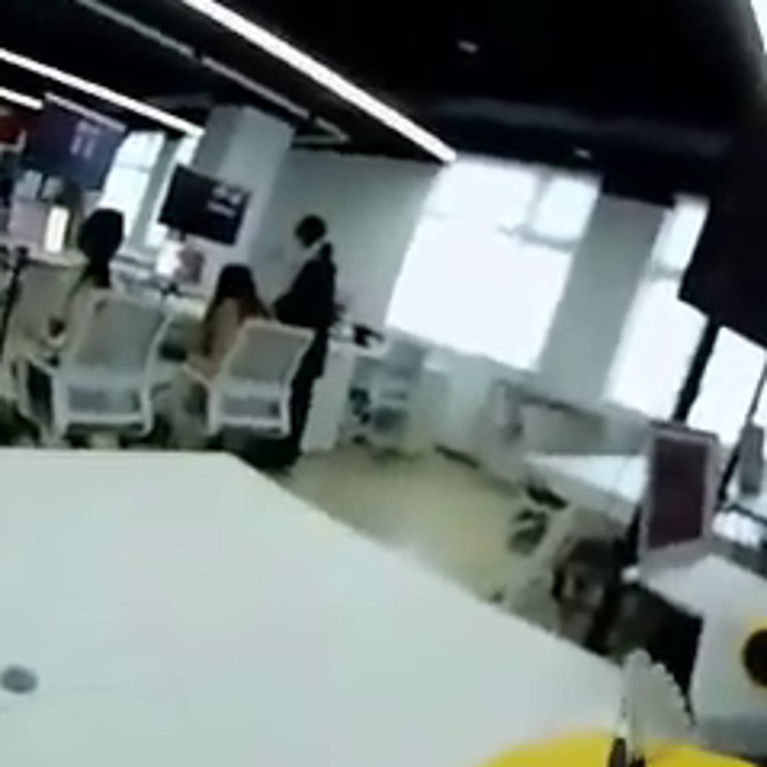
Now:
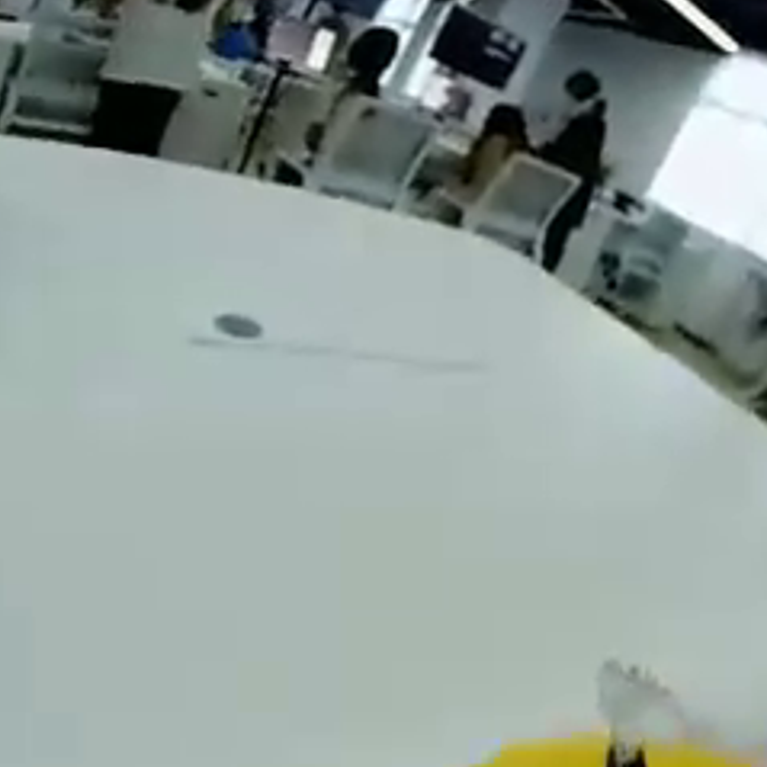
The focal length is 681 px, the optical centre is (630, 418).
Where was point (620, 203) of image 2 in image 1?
[360, 337]
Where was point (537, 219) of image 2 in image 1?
[279, 380]
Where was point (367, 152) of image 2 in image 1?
[107, 345]
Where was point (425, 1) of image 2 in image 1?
[158, 142]
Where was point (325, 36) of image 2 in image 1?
[59, 215]
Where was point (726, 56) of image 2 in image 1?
[446, 165]
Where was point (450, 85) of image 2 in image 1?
[181, 248]
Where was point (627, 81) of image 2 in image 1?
[353, 207]
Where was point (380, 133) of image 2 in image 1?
[116, 322]
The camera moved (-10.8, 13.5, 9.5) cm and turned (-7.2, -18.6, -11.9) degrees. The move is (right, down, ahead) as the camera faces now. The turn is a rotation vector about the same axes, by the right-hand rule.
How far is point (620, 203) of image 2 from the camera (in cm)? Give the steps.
In image 1: (360, 337)
Lens distortion: too large to triangulate
Estimated depth ≈ 449.5 cm
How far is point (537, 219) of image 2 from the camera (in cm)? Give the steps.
In image 1: (279, 380)
Lens distortion: too large to triangulate
Estimated depth ≈ 303.6 cm
